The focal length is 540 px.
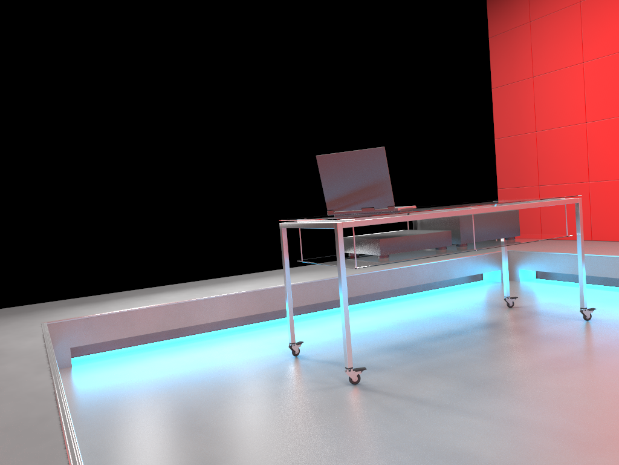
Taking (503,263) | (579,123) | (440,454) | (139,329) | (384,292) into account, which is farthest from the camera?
(579,123)

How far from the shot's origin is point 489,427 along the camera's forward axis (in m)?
1.72

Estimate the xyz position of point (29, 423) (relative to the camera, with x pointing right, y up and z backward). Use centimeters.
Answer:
(-73, -50, -139)

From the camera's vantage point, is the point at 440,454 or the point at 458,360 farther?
the point at 458,360

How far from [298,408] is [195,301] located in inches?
52.2

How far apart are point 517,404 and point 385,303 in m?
1.96

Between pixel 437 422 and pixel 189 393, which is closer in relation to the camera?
pixel 437 422

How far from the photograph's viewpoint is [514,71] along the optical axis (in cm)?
511

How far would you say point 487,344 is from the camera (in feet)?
8.66

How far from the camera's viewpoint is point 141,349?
308cm

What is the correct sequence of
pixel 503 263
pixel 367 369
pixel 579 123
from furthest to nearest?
pixel 579 123
pixel 503 263
pixel 367 369

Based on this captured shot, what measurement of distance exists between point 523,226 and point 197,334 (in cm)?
340

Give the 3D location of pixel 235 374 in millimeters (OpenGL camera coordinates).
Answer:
(-343, -656, -2480)

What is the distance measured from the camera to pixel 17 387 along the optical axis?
5.62ft

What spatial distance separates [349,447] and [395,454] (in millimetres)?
147

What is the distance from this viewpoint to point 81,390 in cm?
242

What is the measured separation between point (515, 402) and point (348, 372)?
0.64 metres

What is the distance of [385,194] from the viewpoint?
2.34m

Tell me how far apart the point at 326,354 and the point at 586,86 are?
11.2 ft

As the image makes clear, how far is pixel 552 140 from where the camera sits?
4.82 meters

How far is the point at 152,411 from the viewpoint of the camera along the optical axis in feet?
6.88

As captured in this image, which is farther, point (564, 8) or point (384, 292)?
point (564, 8)

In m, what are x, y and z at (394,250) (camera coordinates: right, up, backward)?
(0.40, -0.08, -2.49)
